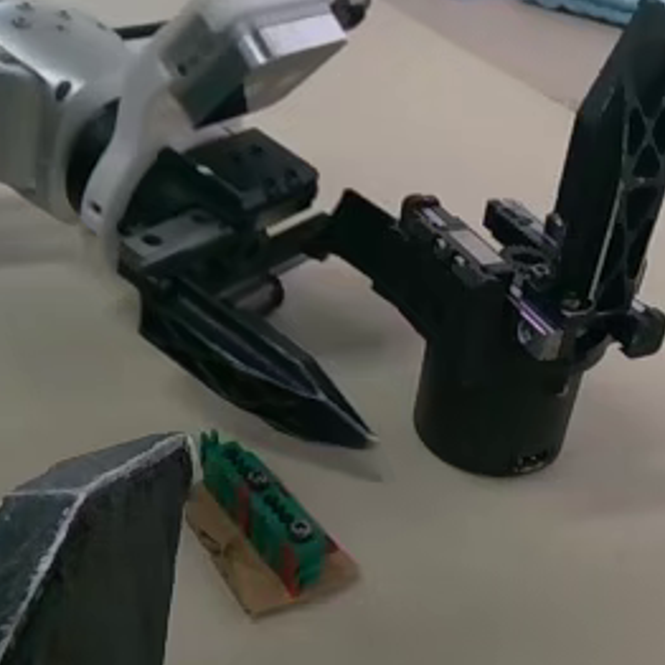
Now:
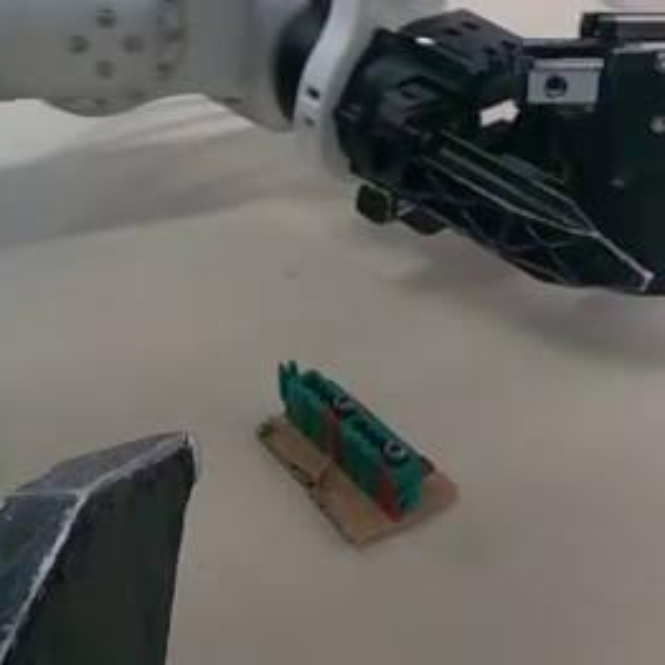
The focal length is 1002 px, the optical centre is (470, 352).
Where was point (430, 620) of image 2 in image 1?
out of view
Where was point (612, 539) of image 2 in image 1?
[500, 633]
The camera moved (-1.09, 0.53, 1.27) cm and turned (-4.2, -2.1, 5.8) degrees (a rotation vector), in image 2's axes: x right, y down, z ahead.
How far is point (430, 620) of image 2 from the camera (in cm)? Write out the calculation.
Match in image 1: out of view, so can't triangulate
Depth ≈ 21.2 cm
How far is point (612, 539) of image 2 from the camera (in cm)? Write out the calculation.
Match in image 1: (500, 633)
Lens distortion: small
Corrected for the turn = (500, 633) rotated by (4.2, 2.1, -5.8) degrees = (560, 550)
Shift in x = 560 − 612 = -52 px
Pixels from centre = 560 − 470 = 90 px
Depth = (focal length × move right − pixels from centre × move ahead) / shift = (1002 × (-1.09) − 90 × 1.27) / (-52) = (-1092.18 − 114.3) / (-52) = -1206.48 / (-52) = 23.2 cm
